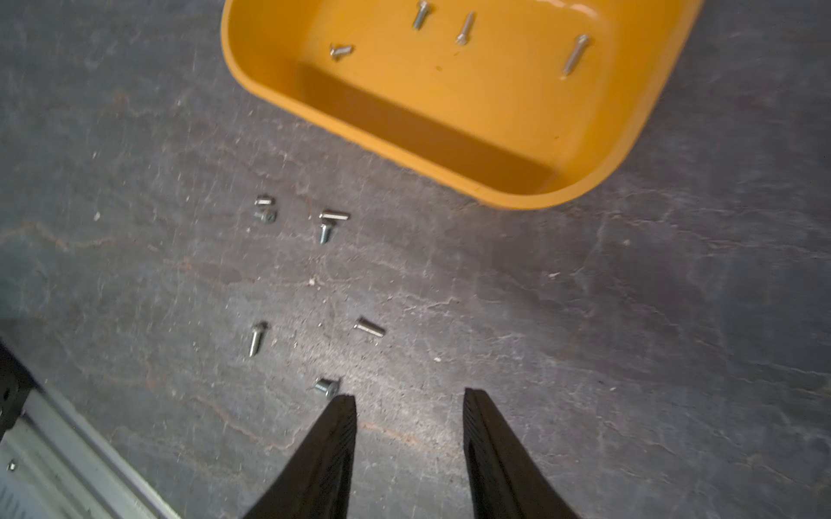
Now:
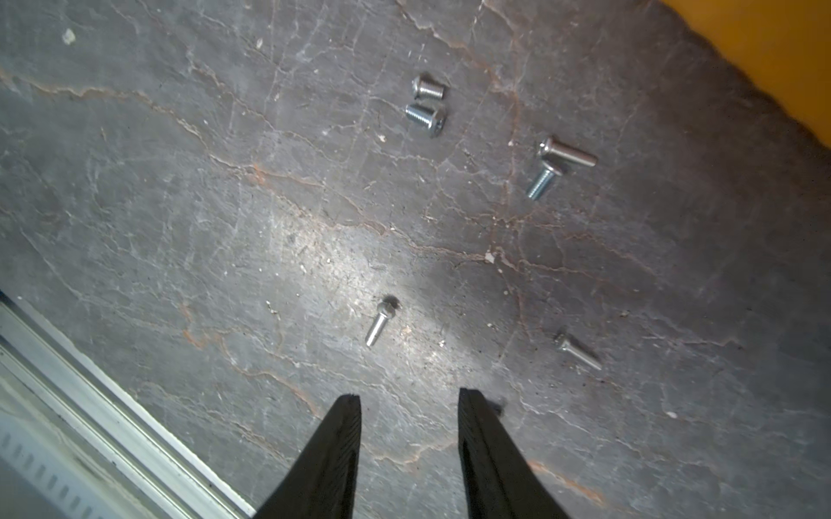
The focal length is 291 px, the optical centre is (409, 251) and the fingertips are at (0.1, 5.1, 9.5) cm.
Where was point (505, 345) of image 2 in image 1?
[331, 336]
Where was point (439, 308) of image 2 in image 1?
[290, 321]
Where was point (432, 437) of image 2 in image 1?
[300, 419]
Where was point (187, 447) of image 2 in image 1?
[142, 478]
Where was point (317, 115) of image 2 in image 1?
[216, 226]
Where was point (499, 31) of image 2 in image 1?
[294, 168]
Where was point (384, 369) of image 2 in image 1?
[264, 373]
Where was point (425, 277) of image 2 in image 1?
[279, 303]
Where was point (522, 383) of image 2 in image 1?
[346, 361]
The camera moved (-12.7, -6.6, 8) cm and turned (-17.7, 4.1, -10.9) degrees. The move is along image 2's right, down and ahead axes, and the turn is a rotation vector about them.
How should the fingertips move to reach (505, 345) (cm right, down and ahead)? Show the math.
Match in image 1: (331, 336)
Lens distortion: small
With the camera's turn undone = (331, 336) rotated by (17.7, -4.1, 10.9) degrees = (305, 227)
Disparity in x = 305 - 505 = -200 px
Pixels from centre = 305 - 409 = -104 px
Depth = (focal length · move right - pixels from centre · move ahead) / disparity = (291 · (-12.7) - (-104) · 8) / (-200) = (-3695.7 - (-832)) / (-200) = -2863.7 / (-200) = 14.3 cm
Right of the camera ≈ 4.7 cm
Down from the camera ≈ 4.3 cm
Offset = (right, down, depth) - fingertips = (4.7, 4.3, 14.3) - (0.1, 5.1, 9.5) = (4.6, -0.8, 4.8) cm
Is that point where the fingertips would close? no
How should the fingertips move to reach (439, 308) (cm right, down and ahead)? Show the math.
Match in image 1: (290, 321)
Lens distortion: small
With the camera's turn undone = (290, 321) rotated by (17.7, -4.1, 10.9) degrees = (264, 205)
Disparity in x = 264 - 439 = -175 px
Pixels from centre = 264 - 409 = -145 px
Depth = (focal length · move right - pixels from centre · move ahead) / disparity = (291 · (-12.7) - (-145) · 8) / (-175) = (-3695.7 - (-1160)) / (-175) = -2535.7 / (-175) = 14.5 cm
Right of the camera ≈ 1.5 cm
Down from the camera ≈ 2.6 cm
Offset = (right, down, depth) - fingertips = (1.5, 2.6, 14.5) - (0.1, 5.1, 9.5) = (1.4, -2.5, 5.0) cm
Is that point where the fingertips would close? no
